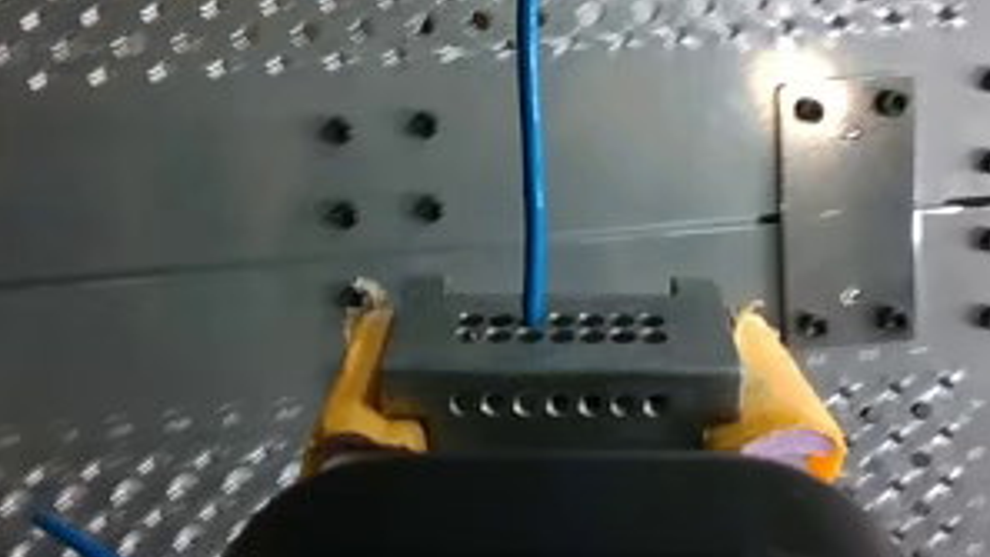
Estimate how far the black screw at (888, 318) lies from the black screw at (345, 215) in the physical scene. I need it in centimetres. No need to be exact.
20

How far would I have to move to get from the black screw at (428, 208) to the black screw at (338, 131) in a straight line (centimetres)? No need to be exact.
4

